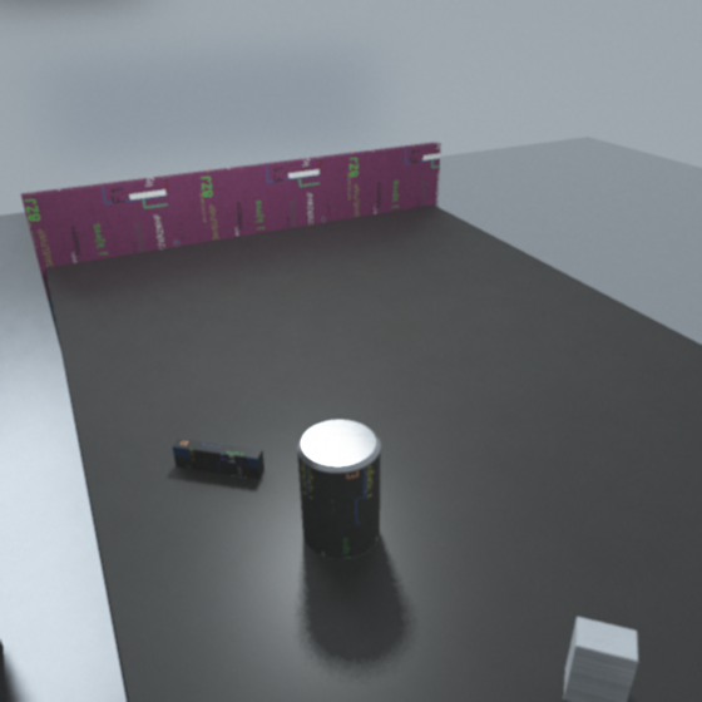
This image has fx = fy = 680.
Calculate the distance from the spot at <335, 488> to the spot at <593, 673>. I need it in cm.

24cm.

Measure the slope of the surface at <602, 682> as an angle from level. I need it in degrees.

90°.

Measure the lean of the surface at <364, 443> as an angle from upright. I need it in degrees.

90°.

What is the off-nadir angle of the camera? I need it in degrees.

61°.

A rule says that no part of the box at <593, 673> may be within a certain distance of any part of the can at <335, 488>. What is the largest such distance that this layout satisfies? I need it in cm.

19cm.

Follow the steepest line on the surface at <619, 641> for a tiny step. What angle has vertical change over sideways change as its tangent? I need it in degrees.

0°.

